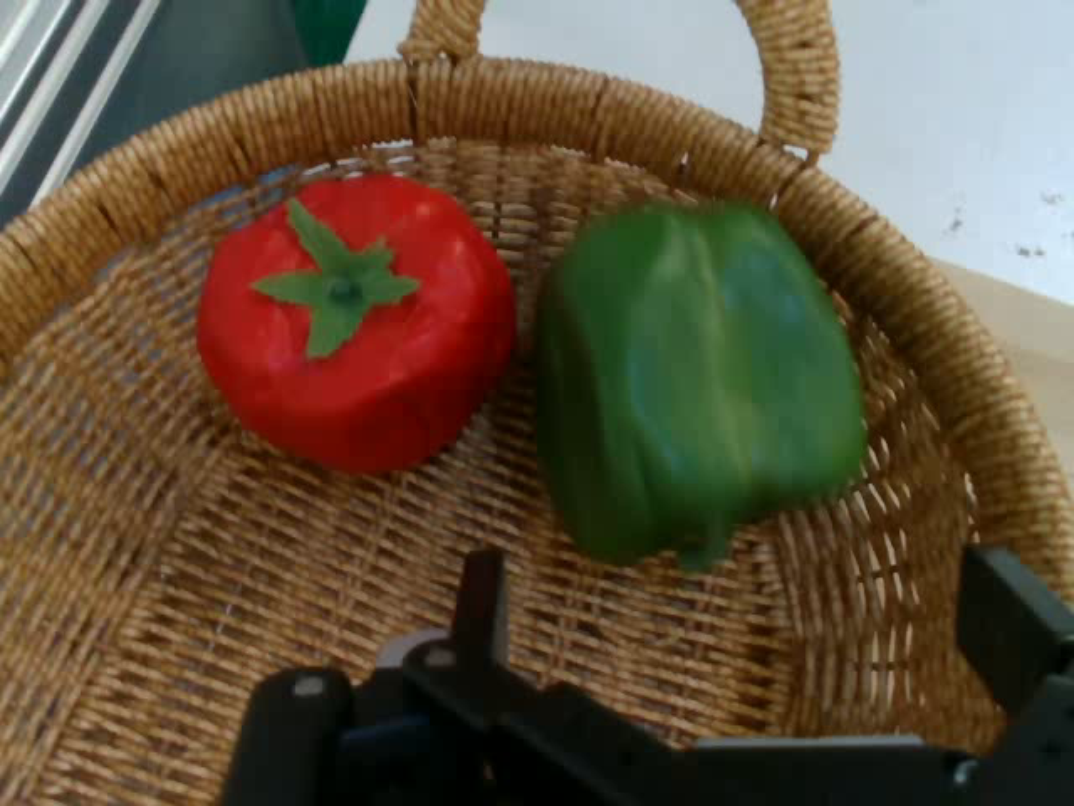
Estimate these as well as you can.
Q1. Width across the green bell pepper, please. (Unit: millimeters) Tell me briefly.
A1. Approximately 73 mm.

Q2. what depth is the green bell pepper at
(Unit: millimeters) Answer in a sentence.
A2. The green bell pepper sits about 214 mm away.

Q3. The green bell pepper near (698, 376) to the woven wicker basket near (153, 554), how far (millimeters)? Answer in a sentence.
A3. I get 159 mm.

